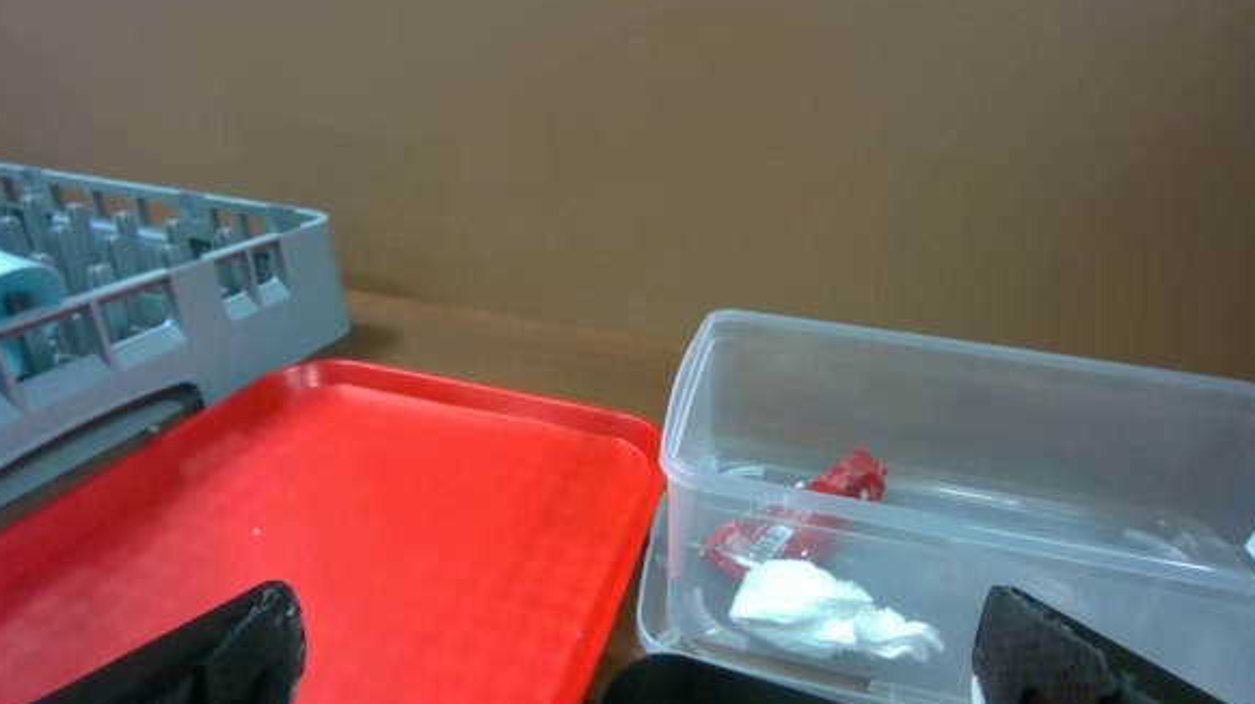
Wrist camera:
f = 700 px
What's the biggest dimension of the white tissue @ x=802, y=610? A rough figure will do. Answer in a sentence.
The physical length of the white tissue @ x=802, y=610 comes to roughly 7 centimeters.
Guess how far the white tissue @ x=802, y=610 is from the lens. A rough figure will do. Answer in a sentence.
The distance between the lens and the white tissue @ x=802, y=610 is 30 centimeters.
